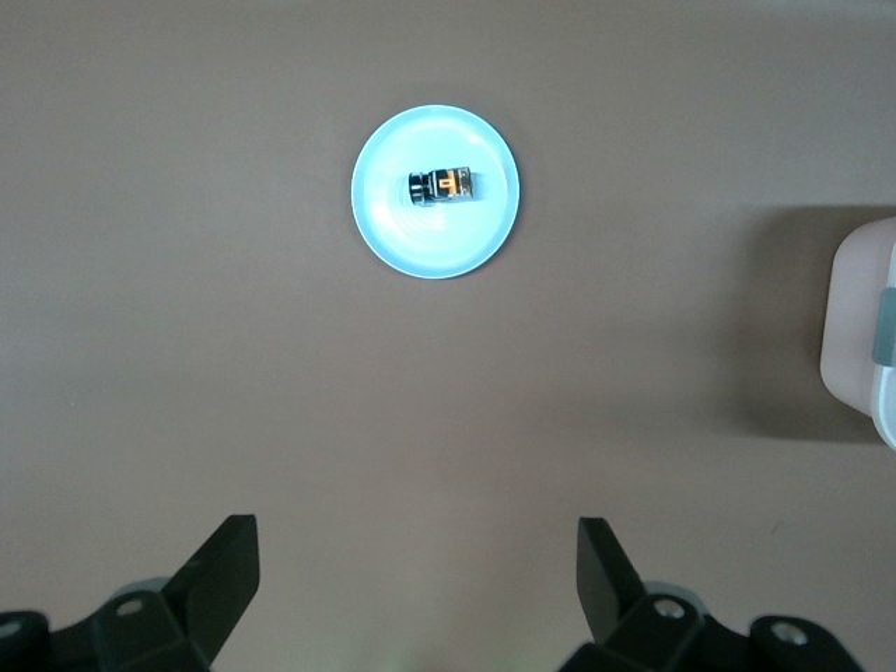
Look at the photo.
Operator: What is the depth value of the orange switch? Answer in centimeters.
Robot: approx. 57.4 cm
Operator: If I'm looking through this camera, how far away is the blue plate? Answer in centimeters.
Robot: approx. 61.6 cm
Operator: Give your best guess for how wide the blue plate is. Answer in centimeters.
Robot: approx. 18.6 cm
